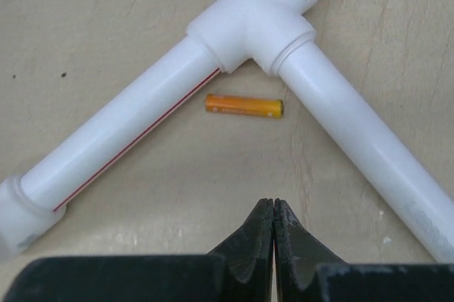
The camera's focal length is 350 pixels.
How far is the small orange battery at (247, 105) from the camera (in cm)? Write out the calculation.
Real size ≈ 4.4 cm
Edges: (205, 102), (283, 109)
Apparent size = √((283 − 205)² + (109 − 102)²) = 78 px
Depth = focal length × real size / apparent size = 350 × 4.4 / 78 = 19.7 cm
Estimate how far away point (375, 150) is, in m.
0.17
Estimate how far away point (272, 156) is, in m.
0.20
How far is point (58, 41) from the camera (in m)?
0.22
